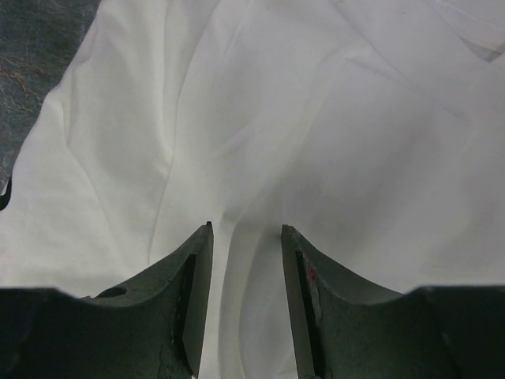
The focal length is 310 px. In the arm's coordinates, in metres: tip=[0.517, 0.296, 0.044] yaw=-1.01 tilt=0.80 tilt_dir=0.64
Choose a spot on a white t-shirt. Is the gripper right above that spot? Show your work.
White t-shirt: pixel (342, 120)
Spot straight below the gripper: (248, 230)
Offset right in the image: about 0.046 m
Offset up in the image: about 0.054 m
Image right, in the arm's axes = (cos(yaw), sin(yaw)) = (cos(-1.01), sin(-1.01)) = (0.532, -0.847)
Image up, in the arm's axes = (-sin(yaw), cos(yaw)) = (0.847, 0.532)
Move = offset right * image right + offset up * image up = 0.046 * (0.532, -0.847) + 0.054 * (0.847, 0.532) = (0.070, -0.010) m
Target = tip + move = (0.517, 0.296) + (0.070, -0.010) = (0.587, 0.286) m
Length of the move = sqrt(0.070^2 + (-0.010)^2) = 0.071 m
Lined up (within 0.02 m)? 0.071 >= 0.02, so no
